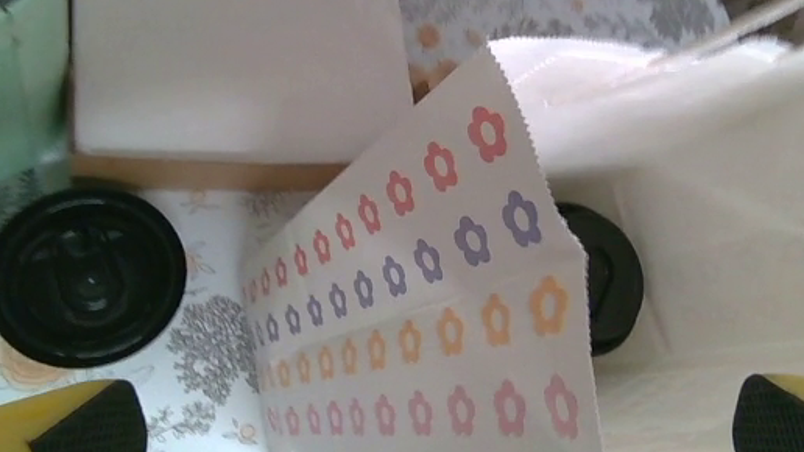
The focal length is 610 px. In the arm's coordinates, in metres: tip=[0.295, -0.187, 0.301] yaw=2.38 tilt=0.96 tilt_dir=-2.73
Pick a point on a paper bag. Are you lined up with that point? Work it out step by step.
Paper bag: at (418, 300)
Spot straight below the gripper: (182, 433)
Offset right in the image: about 0.031 m
Offset up in the image: about 0.033 m
Image right, in the arm's axes = (cos(yaw), sin(yaw)) = (cos(2.38), sin(2.38)) = (-0.724, 0.690)
Image up, in the arm's axes = (-sin(yaw), cos(yaw)) = (-0.690, -0.724)
Move = offset right * image right + offset up * image up = 0.031 * (-0.724, 0.690) + 0.033 * (-0.690, -0.724) = (-0.045, -0.003) m
Goal = tip + move = (0.295, -0.187) + (-0.045, -0.003) = (0.250, -0.190) m
Distance to move = sqrt((-0.045)^2 + (-0.003)^2) = 0.045 m
Lined up (within 0.02 m)? 0.045 >= 0.02, so no
